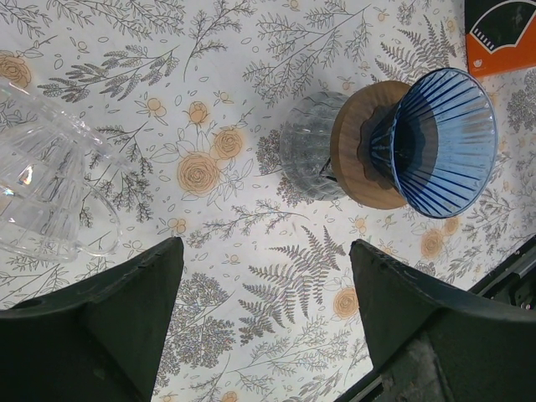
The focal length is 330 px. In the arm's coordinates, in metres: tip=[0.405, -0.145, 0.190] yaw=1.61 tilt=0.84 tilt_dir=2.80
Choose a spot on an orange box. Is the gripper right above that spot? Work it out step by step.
Orange box: at (499, 27)
Spot straight below the gripper: (195, 205)
Gap right in the picture ≈ 0.338 m
Gap up in the picture ≈ 0.201 m
Picture right, in the arm's axes = (cos(yaw), sin(yaw)) = (cos(1.61), sin(1.61)) = (-0.039, 0.999)
Picture up, in the arm's axes = (-sin(yaw), cos(yaw)) = (-0.999, -0.039)
Move = gap right * picture right + gap up * picture up = 0.338 * (-0.039, 0.999) + 0.201 * (-0.999, -0.039) = (-0.214, 0.330) m
Goal = tip + move = (0.405, -0.145) + (-0.214, 0.330) = (0.191, 0.185) m
Distance to move = sqrt((-0.214)^2 + 0.330^2) = 0.393 m
Lined up (within 0.02 m)? 0.393 >= 0.02, so no
